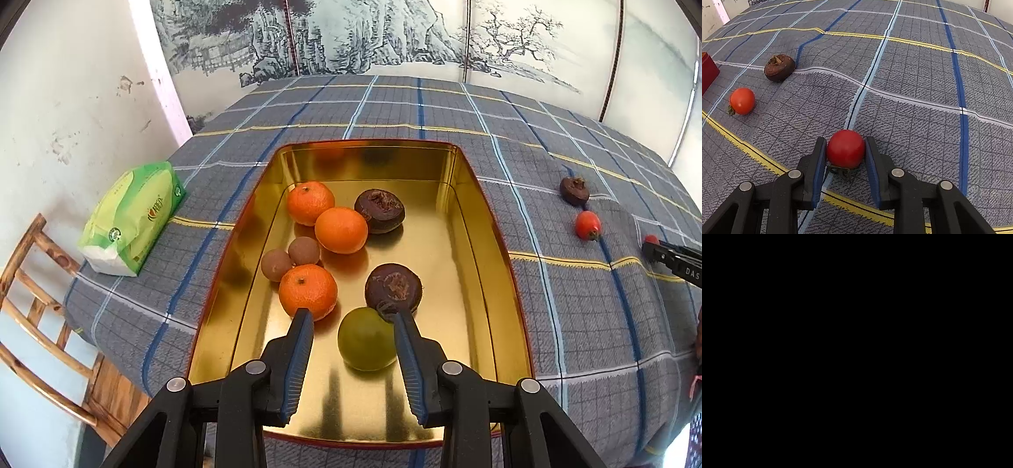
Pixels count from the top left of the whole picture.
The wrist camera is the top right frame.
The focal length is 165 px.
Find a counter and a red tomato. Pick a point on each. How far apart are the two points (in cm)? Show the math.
Counter: at (925, 84), depth ≈ 16.2 cm
Red tomato: at (844, 147), depth ≈ 10.5 cm
Offset across the image ≈ 9.9 cm
Depth offset = 16.2 - 10.5 = 5.7 cm
Distance = √(offset across the image² + depth offset²) = √(9.9² + 5.7²) = 11.4 cm
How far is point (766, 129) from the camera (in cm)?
13.9
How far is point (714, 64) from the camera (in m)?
0.238
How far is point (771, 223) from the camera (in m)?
0.045
